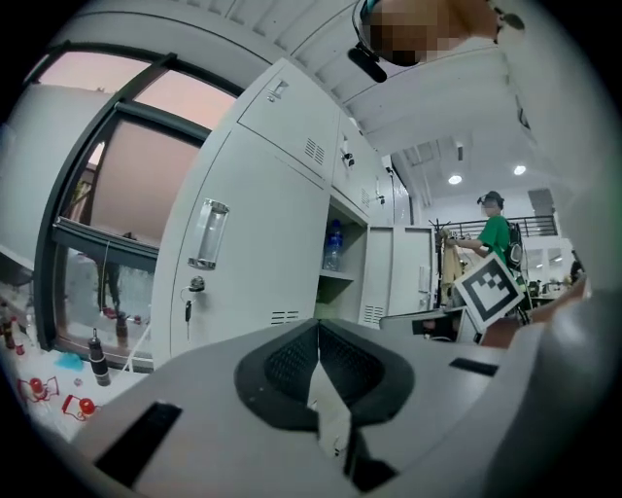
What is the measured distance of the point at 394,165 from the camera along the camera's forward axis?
12.814 ft

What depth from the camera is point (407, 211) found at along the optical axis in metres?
1.089

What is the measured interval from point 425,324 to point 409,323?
1.9 cm

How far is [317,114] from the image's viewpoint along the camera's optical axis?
385 millimetres

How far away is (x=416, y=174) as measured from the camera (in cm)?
416.9

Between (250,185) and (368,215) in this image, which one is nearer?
(250,185)

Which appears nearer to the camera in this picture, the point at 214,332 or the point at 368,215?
the point at 214,332

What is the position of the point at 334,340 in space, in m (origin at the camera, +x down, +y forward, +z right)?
(0.060, 0.085, 0.014)

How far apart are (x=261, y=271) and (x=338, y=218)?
0.438 m

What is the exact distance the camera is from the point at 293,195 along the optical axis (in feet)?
1.026

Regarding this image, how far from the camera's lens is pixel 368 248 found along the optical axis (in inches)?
21.66

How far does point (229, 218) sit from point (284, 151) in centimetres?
20.3

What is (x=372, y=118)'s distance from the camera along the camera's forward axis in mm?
1282

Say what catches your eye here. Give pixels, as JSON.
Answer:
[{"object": "water bottle", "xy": [332, 245]}]

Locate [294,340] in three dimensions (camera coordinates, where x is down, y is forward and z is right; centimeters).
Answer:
(5.4, 7.7, -1.0)

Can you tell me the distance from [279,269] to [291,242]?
0.203 feet

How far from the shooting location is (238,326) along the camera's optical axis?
0.219 meters

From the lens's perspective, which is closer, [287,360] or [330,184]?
[287,360]
